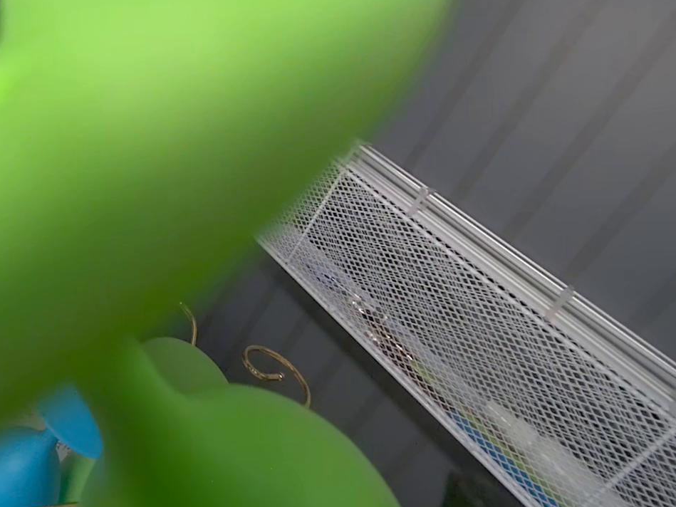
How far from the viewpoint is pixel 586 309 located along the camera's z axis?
0.471 meters

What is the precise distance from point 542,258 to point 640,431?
0.166 metres

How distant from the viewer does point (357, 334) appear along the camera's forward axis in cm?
43.6

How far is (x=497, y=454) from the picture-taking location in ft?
1.325

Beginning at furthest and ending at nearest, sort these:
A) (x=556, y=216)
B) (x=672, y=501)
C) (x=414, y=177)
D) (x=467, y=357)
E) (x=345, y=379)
(x=345, y=379)
(x=414, y=177)
(x=556, y=216)
(x=467, y=357)
(x=672, y=501)

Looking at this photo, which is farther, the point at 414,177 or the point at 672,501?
the point at 414,177

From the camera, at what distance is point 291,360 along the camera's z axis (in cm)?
61.9

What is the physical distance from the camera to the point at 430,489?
0.558 m

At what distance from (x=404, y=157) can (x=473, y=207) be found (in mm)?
84

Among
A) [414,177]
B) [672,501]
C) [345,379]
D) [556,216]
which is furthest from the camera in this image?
[345,379]

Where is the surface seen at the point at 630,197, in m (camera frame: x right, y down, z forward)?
(0.230, -0.046, 0.472)

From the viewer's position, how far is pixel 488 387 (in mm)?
442

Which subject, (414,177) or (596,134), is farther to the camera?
(414,177)

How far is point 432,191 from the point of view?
52.5cm

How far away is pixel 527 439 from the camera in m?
0.431

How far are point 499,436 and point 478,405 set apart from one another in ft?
0.096

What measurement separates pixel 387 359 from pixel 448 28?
0.315 metres

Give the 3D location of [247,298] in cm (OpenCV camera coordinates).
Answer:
(-12.6, 5.6, 64.2)

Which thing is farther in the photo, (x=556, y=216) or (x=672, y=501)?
(x=556, y=216)

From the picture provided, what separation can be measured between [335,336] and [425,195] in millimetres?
188

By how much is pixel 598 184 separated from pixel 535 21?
0.486 feet

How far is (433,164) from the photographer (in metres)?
0.532

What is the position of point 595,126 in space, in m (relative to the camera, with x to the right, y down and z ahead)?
(0.210, -0.105, 0.476)
